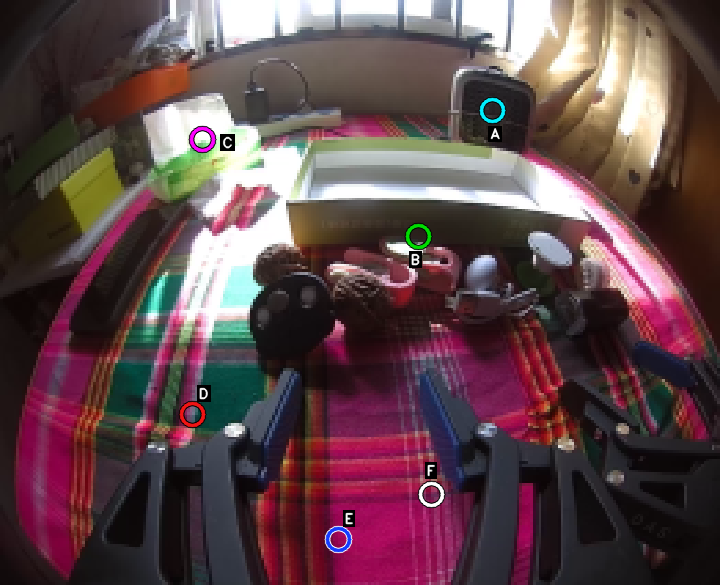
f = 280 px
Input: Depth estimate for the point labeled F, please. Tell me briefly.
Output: That's 3.6 inches.
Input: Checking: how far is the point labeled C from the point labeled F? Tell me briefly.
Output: Around 15.3 inches, point to point.
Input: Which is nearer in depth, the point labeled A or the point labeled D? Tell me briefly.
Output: The point labeled D, I think.
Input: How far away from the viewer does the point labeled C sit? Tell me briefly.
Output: That's 9.9 inches.
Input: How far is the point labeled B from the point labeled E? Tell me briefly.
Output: About 7.0 inches apart.
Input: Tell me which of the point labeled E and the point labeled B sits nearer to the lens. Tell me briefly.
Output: That would be the point labeled E.
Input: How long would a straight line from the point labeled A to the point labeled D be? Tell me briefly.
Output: Close to 16.8 inches.
